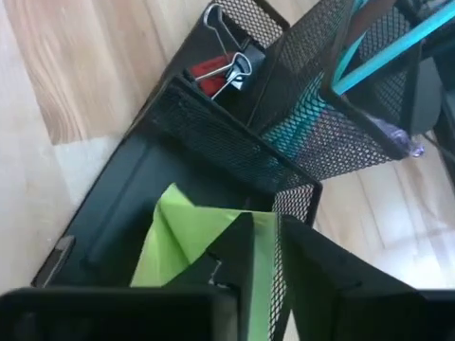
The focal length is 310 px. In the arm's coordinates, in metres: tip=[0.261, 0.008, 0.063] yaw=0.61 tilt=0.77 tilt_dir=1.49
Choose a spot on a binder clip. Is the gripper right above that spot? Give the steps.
Binder clip: at (228, 38)
Going straight down, the gripper lands at: (178, 230)
Error right in the picture: about 0.031 m
Error up in the picture: about 0.139 m
Picture right, in the arm's axes = (cos(yaw), sin(yaw)) = (cos(0.61), sin(0.61)) = (0.820, 0.573)
Picture up, in the arm's axes = (-sin(yaw), cos(yaw)) = (-0.573, 0.820)
Move = error right * picture right + error up * picture up = 0.031 * (0.820, 0.573) + 0.139 * (-0.573, 0.820) = (-0.054, 0.132) m
Target = tip + move = (0.261, 0.008) + (-0.054, 0.132) = (0.207, 0.140) m
Distance to move = sqrt((-0.054)^2 + 0.132^2) = 0.143 m
Lined up (within 0.02 m)? 0.143 >= 0.02, so no
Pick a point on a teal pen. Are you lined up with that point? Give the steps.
Teal pen: at (389, 52)
Going straight down, the gripper lands at: (178, 230)
Error right in the picture: about 0.072 m
Error up in the picture: about 0.089 m
Picture right, in the arm's axes = (cos(yaw), sin(yaw)) = (cos(0.61), sin(0.61)) = (0.820, 0.573)
Picture up, in the arm's axes = (-sin(yaw), cos(yaw)) = (-0.573, 0.820)
Move = error right * picture right + error up * picture up = 0.072 * (0.820, 0.573) + 0.089 * (-0.573, 0.820) = (0.008, 0.114) m
Target = tip + move = (0.261, 0.008) + (0.008, 0.114) = (0.269, 0.122) m
Distance to move = sqrt(0.008^2 + 0.114^2) = 0.114 m
Lined up (within 0.02 m)? 0.114 >= 0.02, so no
